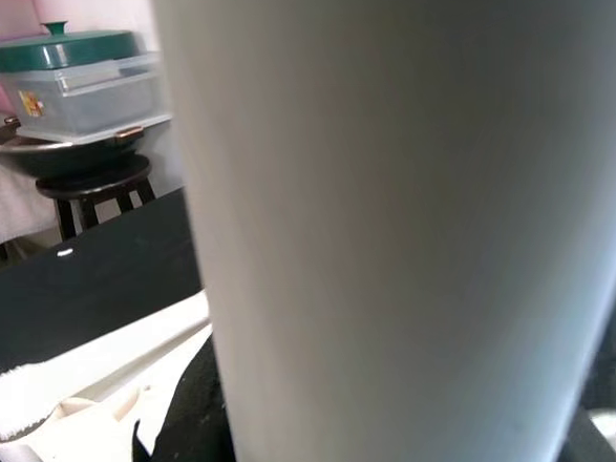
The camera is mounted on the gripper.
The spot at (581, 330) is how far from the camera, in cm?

6.1cm

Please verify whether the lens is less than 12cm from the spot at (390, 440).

Yep

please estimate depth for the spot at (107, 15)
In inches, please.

33.9in

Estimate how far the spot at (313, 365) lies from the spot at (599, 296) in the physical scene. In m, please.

0.044m

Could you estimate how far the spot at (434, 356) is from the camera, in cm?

5.6cm

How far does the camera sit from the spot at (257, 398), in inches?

2.7in

